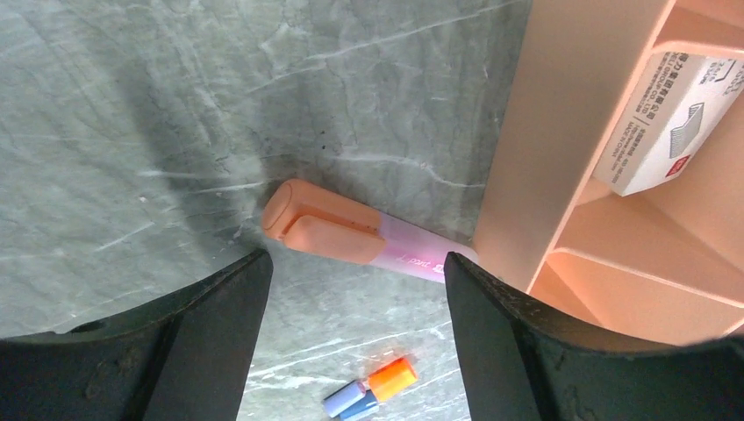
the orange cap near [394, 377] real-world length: 3.3 cm
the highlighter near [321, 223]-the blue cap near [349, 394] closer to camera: the highlighter
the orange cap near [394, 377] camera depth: 27.4 cm
